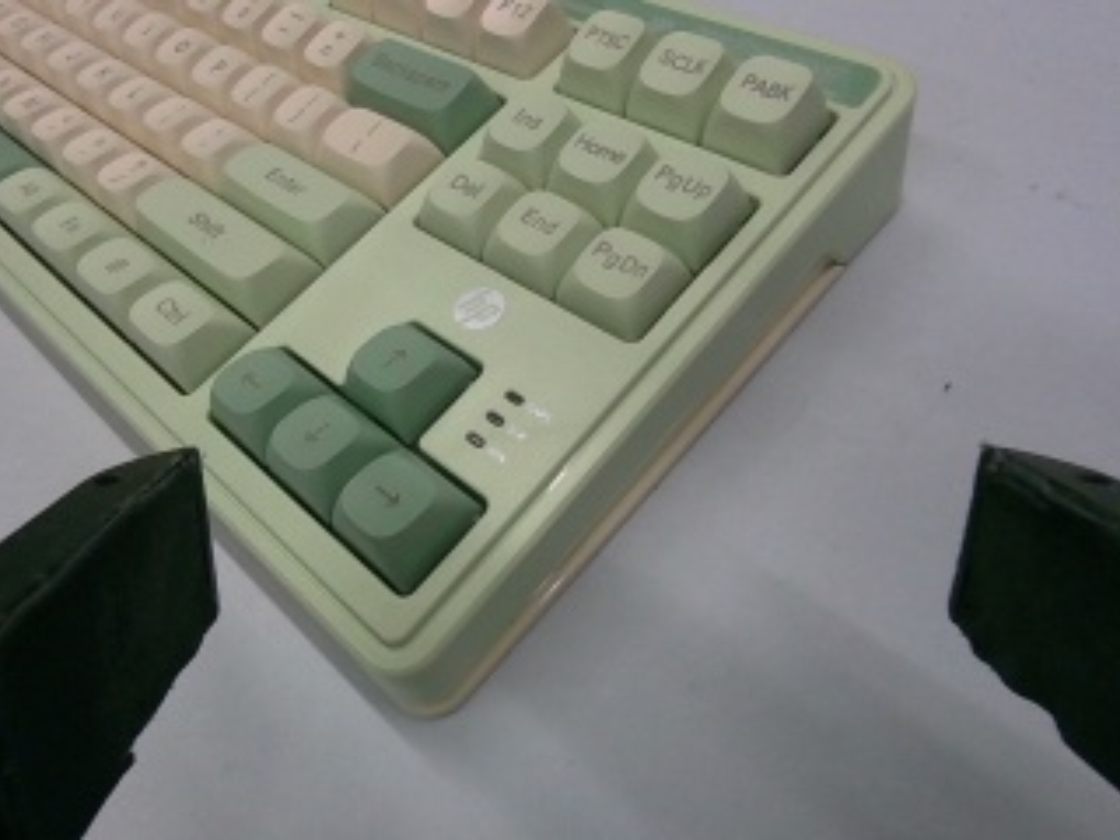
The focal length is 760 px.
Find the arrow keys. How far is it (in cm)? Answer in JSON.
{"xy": [348, 449], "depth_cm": 12.4}
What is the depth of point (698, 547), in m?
0.14
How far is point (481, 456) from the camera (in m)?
0.12
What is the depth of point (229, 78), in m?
0.19
